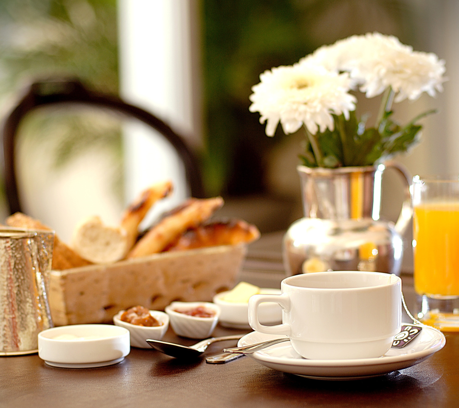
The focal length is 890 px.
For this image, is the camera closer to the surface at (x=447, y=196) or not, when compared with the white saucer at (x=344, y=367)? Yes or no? No
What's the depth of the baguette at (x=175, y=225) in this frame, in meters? Its depth is about 0.937 m.
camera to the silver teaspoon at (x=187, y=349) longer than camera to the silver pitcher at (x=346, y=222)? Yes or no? No
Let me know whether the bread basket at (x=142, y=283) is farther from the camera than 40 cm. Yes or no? Yes
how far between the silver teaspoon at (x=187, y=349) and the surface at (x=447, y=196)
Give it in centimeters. About 28.0 cm, straight-line.
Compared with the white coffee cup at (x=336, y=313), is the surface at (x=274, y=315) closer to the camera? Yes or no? No
